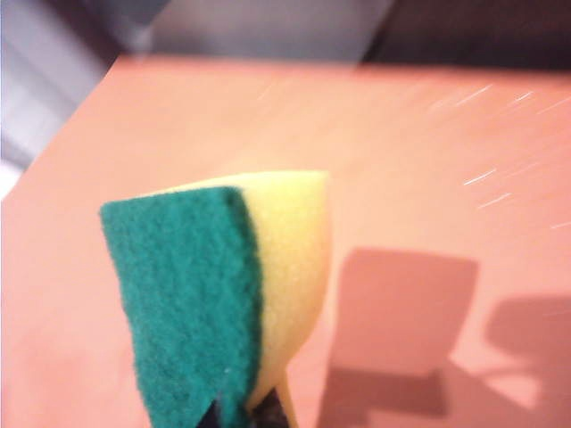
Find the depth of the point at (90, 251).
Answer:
Looks like 0.356 m.
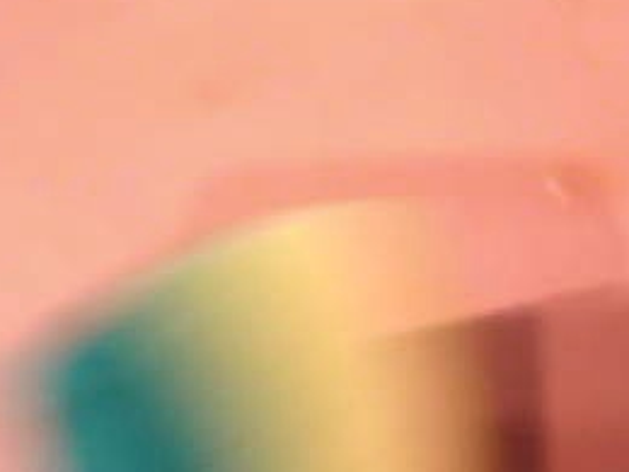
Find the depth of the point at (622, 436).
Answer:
Looks like 0.170 m.
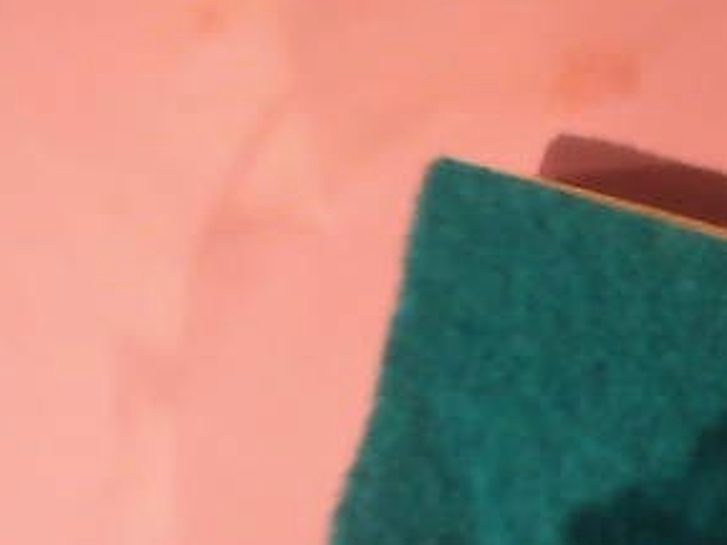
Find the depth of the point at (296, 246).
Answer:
Looks like 0.228 m.
